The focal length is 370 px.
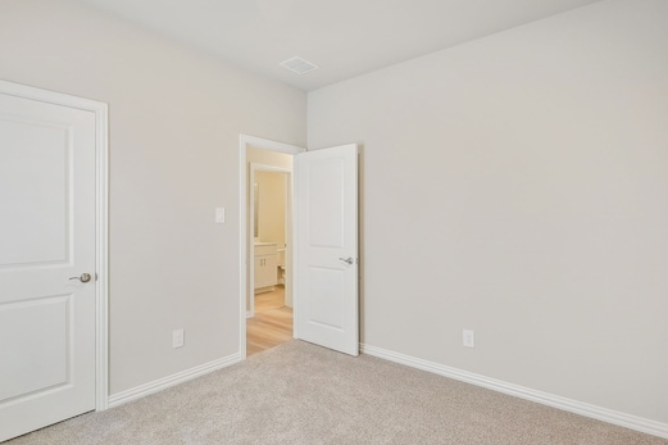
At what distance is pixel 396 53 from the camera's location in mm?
3127

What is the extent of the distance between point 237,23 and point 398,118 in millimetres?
1538

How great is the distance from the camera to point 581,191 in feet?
8.27

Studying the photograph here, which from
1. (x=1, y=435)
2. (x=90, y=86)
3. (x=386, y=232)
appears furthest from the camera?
(x=386, y=232)

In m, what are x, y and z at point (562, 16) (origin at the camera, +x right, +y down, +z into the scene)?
(1.51, -1.37, 2.59)

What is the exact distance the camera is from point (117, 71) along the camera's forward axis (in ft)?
8.08

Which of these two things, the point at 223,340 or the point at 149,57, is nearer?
the point at 149,57

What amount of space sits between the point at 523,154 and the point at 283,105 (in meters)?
2.22

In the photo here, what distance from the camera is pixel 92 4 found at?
2.31 meters

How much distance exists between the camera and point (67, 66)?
7.29 ft

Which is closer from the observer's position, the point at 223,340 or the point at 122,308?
the point at 122,308

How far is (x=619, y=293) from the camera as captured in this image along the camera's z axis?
2.40m

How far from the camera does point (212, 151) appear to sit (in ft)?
10.0

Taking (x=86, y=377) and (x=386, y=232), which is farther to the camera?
(x=386, y=232)

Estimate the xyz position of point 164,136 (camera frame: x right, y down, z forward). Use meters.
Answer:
(-1.28, -0.65, 2.72)

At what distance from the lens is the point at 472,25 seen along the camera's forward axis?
8.90ft

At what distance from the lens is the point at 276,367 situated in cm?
314

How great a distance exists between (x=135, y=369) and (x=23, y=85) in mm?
1947

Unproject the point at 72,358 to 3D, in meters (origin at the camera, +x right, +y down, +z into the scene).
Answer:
(-1.66, 0.86, 2.22)

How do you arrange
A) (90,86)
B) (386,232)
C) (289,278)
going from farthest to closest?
(289,278) > (386,232) > (90,86)

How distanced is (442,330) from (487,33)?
231 centimetres

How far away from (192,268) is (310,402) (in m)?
1.36

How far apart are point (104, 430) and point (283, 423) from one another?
108 centimetres
